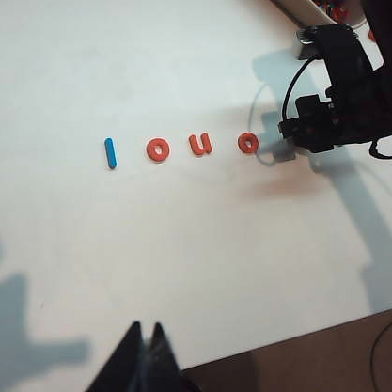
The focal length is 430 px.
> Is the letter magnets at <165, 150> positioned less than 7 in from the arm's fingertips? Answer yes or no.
no
